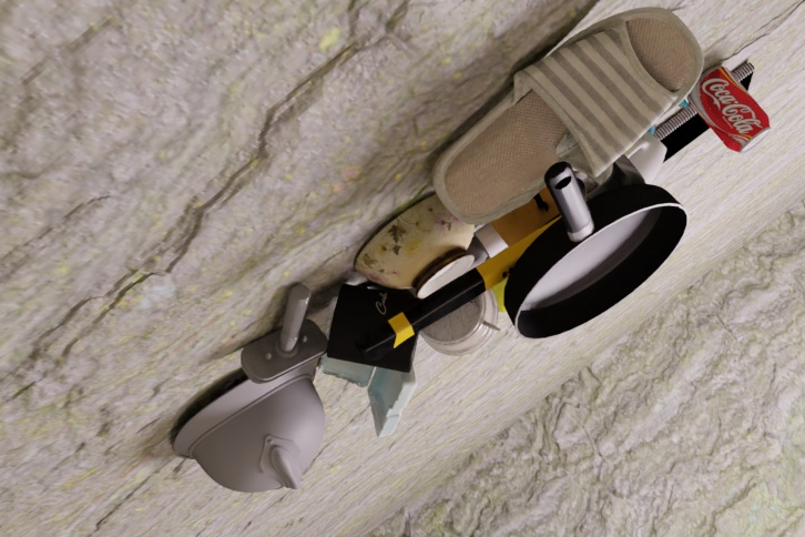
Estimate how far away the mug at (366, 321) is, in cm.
107.6
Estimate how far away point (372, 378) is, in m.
1.15
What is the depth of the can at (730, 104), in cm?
127.8
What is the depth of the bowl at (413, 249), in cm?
105.7
